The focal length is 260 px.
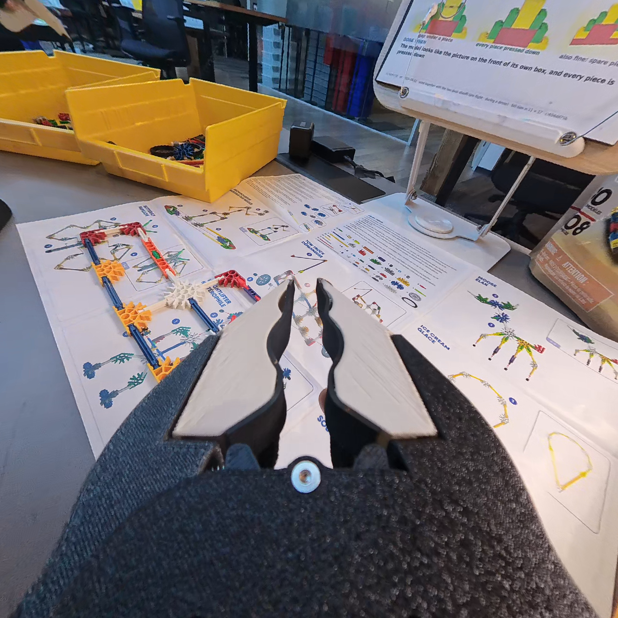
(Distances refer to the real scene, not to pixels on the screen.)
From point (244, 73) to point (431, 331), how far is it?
5923 millimetres

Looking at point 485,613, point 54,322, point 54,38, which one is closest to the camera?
point 485,613

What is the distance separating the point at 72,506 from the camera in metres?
0.14

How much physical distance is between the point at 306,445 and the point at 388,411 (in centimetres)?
13.5

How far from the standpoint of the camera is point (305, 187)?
0.48 metres

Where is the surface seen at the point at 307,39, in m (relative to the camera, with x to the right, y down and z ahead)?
(-0.028, -4.210, 4.054)

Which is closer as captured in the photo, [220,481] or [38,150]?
[220,481]

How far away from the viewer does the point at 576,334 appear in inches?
11.34

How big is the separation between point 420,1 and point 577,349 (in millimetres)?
452

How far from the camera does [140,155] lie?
0.36 m

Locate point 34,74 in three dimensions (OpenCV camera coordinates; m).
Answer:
(-0.519, -0.444, 0.491)

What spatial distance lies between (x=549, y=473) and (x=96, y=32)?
6.99 metres

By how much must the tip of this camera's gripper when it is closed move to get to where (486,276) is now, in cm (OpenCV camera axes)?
(23.9, -3.0, 19.6)

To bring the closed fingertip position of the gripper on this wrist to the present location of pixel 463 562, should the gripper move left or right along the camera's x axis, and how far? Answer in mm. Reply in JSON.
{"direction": "right", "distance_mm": 25}

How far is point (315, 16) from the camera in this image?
3.75 meters

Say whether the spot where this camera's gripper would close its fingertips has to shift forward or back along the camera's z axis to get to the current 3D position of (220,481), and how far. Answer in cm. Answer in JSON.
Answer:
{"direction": "back", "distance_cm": 10.2}

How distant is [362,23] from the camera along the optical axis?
339.6 cm

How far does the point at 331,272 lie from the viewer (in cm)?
32.0

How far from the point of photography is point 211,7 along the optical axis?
7.878ft

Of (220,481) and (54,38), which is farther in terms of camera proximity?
(54,38)

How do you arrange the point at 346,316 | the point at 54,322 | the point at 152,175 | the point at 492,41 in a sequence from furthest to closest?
the point at 152,175
the point at 492,41
the point at 54,322
the point at 346,316

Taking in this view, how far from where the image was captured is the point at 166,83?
0.48 meters

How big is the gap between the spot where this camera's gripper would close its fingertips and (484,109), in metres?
0.31

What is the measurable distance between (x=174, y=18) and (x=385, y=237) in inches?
141.22

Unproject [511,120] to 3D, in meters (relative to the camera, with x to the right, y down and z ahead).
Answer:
(0.212, -0.197, 0.271)

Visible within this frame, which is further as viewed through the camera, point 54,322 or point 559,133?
point 559,133

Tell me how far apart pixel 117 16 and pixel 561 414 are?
180.69 inches
